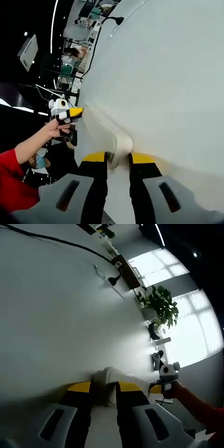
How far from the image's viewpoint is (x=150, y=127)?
4.23 inches

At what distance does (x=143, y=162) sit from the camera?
0.281 ft

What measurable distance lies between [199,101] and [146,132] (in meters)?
0.071

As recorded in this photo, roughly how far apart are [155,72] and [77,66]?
222.3 cm

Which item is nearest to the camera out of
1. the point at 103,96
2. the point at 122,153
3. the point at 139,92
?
the point at 122,153

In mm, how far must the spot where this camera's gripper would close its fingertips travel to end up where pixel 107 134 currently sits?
32

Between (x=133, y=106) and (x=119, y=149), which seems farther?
(x=133, y=106)

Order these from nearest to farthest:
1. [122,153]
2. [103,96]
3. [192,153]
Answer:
[192,153], [122,153], [103,96]

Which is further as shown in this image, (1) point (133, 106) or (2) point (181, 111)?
(1) point (133, 106)

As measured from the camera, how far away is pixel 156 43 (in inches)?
4.31

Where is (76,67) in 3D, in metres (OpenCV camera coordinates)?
(-0.790, -0.962, 1.899)

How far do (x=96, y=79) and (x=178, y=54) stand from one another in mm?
304

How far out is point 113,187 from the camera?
15.0 centimetres

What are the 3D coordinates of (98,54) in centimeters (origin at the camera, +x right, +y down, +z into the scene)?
(-7.1, -27.9, 42.4)

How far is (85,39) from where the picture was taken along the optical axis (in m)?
4.263

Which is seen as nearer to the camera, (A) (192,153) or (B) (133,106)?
(A) (192,153)

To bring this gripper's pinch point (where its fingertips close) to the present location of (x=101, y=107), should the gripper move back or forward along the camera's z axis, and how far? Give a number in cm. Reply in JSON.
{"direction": "forward", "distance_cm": 12.1}

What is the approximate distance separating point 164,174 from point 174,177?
0.52 inches

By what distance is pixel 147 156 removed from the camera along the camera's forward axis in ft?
0.331

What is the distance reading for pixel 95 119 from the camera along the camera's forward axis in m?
0.180

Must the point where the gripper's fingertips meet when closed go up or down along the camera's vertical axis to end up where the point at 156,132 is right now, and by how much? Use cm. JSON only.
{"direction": "up", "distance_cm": 2.8}

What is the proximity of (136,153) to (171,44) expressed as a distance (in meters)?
0.147

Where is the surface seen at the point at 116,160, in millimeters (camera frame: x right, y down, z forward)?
(5, 61, 112)

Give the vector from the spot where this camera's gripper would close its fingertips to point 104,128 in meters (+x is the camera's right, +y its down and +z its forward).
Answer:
(-0.028, -0.027, 0.014)

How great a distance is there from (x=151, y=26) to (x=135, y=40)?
0.152 feet

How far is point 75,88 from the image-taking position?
6.550 ft

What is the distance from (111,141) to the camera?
0.401ft
